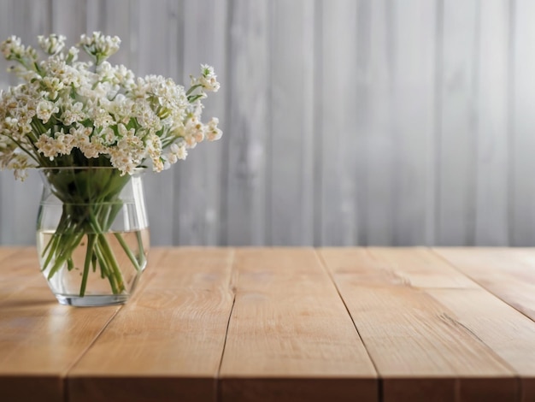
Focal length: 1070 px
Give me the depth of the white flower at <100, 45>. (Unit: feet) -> 4.1 feet
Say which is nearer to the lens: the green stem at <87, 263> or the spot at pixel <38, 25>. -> The green stem at <87, 263>
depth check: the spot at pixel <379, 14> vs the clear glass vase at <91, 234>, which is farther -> The spot at pixel <379, 14>
